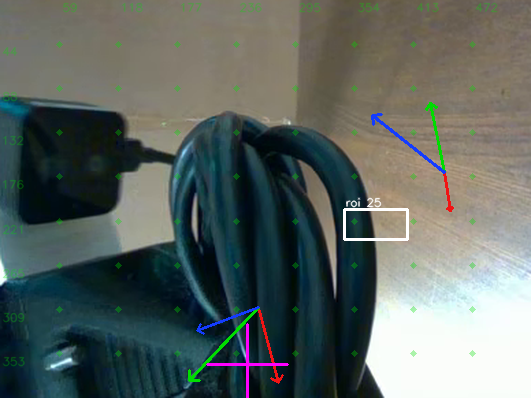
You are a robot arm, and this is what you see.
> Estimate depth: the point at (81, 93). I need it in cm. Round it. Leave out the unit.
80
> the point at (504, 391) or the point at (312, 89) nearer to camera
point at (504, 391)
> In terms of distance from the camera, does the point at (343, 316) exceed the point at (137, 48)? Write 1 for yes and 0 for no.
0
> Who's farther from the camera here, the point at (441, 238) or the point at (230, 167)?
point at (441, 238)
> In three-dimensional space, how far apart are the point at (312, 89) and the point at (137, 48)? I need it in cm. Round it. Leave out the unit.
32
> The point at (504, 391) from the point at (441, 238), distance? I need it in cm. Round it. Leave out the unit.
12
